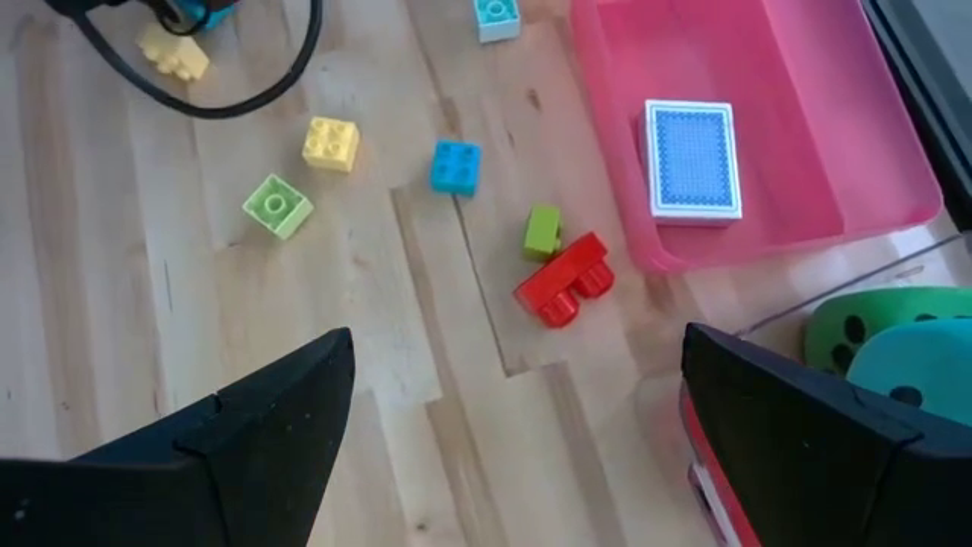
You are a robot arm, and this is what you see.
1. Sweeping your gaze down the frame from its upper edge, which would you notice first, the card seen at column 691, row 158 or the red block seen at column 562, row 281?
the card
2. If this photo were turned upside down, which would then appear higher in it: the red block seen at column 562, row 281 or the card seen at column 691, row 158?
the red block
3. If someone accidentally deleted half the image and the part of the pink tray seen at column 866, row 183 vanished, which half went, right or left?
right
